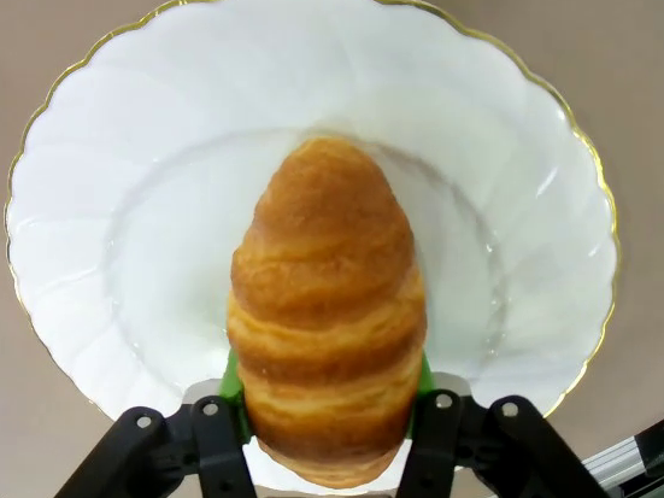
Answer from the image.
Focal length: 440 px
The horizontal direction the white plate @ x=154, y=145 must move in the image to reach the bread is right.
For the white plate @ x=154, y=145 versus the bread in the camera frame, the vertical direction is up.
